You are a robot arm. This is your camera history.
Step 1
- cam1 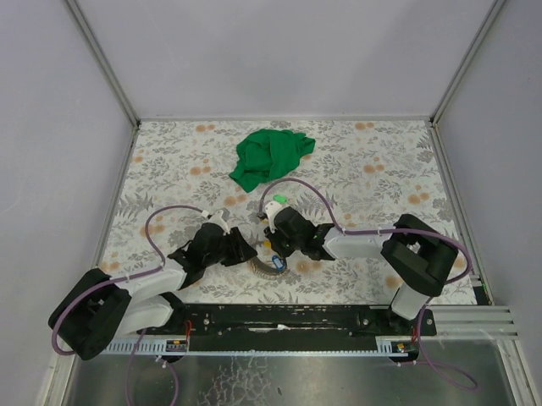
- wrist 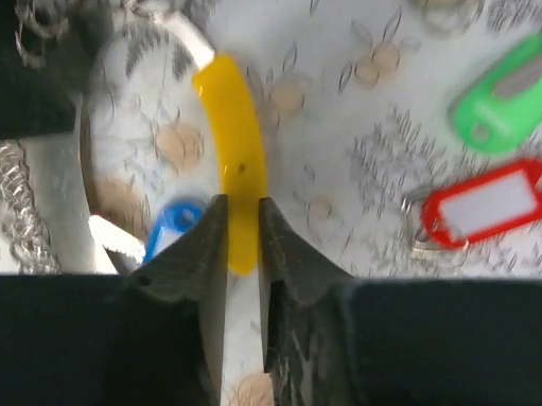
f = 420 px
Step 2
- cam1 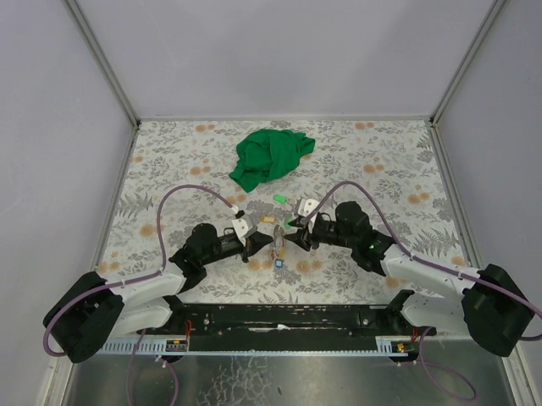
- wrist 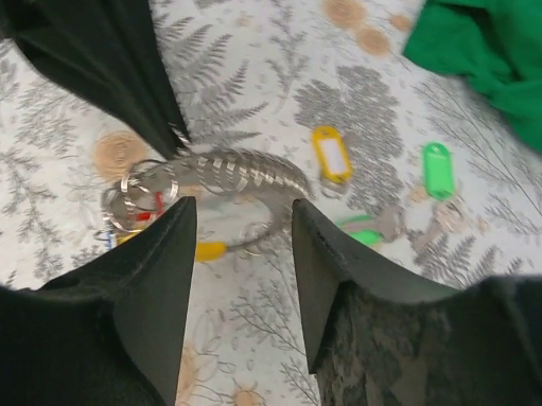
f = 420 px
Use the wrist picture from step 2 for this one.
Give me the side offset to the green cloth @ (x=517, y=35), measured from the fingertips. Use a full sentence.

Lining my fingers up with the green cloth @ (x=517, y=35) takes a sideways move of 220 mm right.

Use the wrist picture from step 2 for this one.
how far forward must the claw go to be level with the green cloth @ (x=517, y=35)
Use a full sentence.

Along where the gripper points, the separation between its tips and the green cloth @ (x=517, y=35) is 207 mm.

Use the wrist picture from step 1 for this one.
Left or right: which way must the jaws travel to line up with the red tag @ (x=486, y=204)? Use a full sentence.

Compared with the jaws, the red tag @ (x=486, y=204) is off to the right.

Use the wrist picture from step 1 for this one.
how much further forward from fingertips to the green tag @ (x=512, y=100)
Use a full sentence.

Along the gripper's pointing direction, the green tag @ (x=512, y=100) lies ahead of the fingertips by 16 mm.

